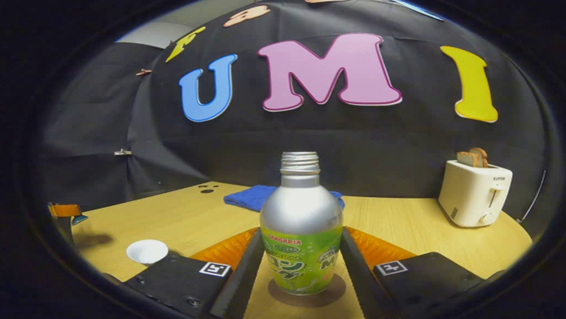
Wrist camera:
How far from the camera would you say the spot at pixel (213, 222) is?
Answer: roughly 351 millimeters
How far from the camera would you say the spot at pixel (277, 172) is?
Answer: roughly 539 millimeters
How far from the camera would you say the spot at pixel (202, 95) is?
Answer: roughly 508 millimeters
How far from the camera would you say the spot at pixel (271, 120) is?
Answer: roughly 474 millimeters
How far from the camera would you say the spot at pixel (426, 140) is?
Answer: roughly 302 millimeters
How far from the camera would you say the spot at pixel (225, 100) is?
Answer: roughly 488 millimeters
